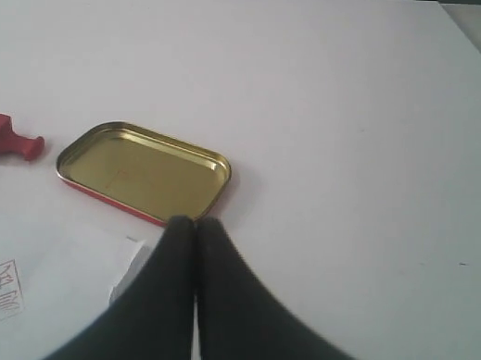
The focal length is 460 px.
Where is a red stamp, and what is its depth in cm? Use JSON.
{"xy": [1, 138], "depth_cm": 38.3}
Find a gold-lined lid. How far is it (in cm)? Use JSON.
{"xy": [143, 171], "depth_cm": 36.8}
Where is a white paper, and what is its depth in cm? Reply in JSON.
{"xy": [8, 291], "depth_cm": 28.3}
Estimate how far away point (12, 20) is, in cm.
60.5
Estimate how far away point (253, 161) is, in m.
0.385
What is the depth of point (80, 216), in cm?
33.3
